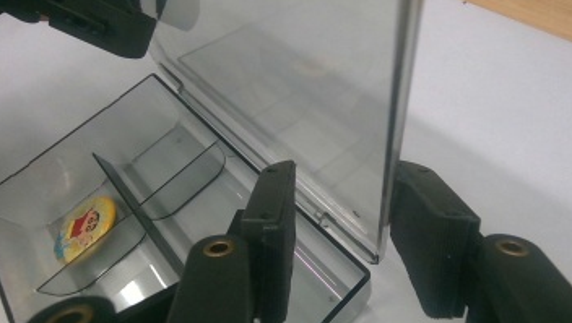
- what is distance of the badge located at x=86, y=224 to the camera
Use a full sentence.
- Relative to the camera, the badge located at x=86, y=224 sits at a depth of 21.6 cm.
- Measure the straight-line distance from the badge located at x=86, y=224 to point x=467, y=132. Use a full sentence.
- The badge located at x=86, y=224 and point x=467, y=132 are 23.4 cm apart.
- From the camera, how far is point x=415, y=133? Use a full sentence.
- Point x=415, y=133 appears at a camera distance of 21.3 cm.
- For this image, determine the depth of point x=127, y=116. Use a full sentence.
- The picture puts point x=127, y=116 at a depth of 22.9 cm.
- distance camera point x=558, y=0
Use a full sentence.
- Point x=558, y=0 appears at a camera distance of 26.6 cm.
- Tell me the distance from the camera to point x=530, y=68. Use a full sentence.
- The scene depth at point x=530, y=68 is 21.8 cm.
- point x=467, y=132 further than 50 cm from cam
Write 1 for yes and 0 for no.
- 0
